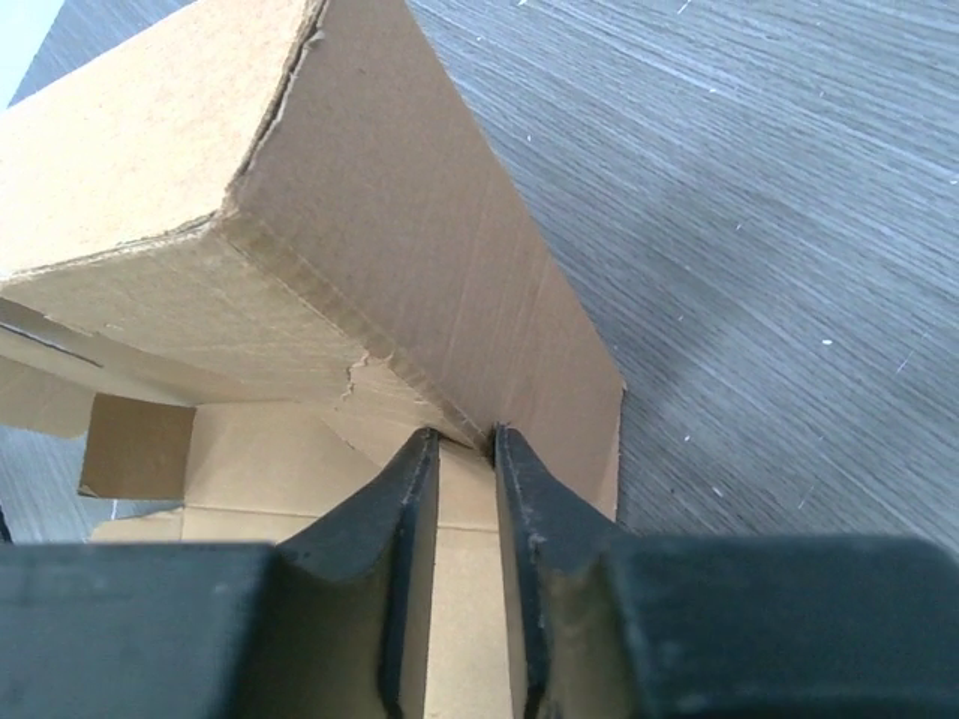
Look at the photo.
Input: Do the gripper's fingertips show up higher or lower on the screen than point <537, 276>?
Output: Lower
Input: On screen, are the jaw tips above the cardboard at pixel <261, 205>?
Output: No
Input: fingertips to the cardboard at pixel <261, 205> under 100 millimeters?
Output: Yes
